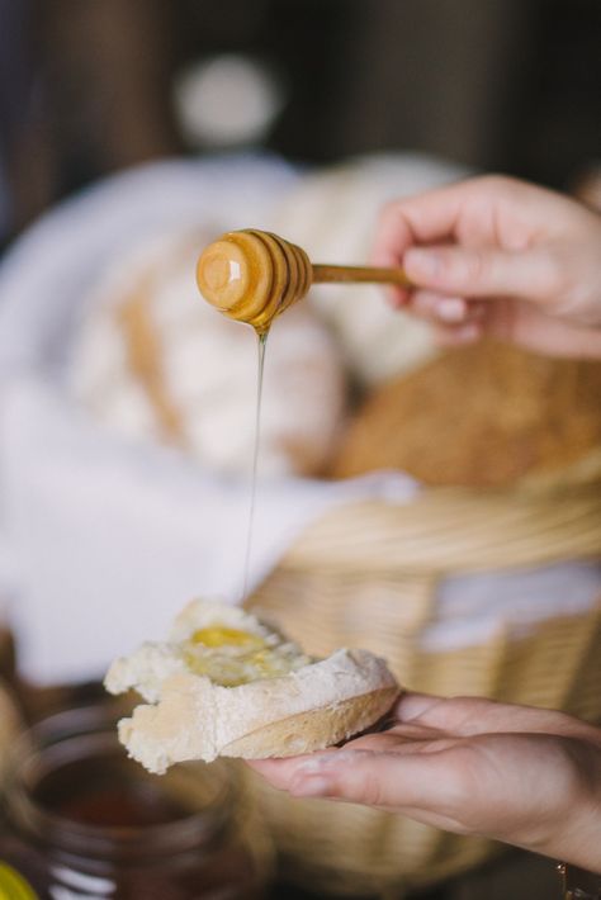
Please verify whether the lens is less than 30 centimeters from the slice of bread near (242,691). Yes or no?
no
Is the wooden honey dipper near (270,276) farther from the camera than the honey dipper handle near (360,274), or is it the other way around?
The honey dipper handle sits farther back.
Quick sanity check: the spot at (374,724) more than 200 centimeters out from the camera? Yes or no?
no
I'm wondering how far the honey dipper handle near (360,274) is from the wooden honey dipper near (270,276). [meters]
Around 0.094 meters.
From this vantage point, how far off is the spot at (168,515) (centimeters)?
Maybe 86.1 centimeters.
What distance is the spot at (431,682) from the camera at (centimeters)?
It's about 81.3 centimeters away.
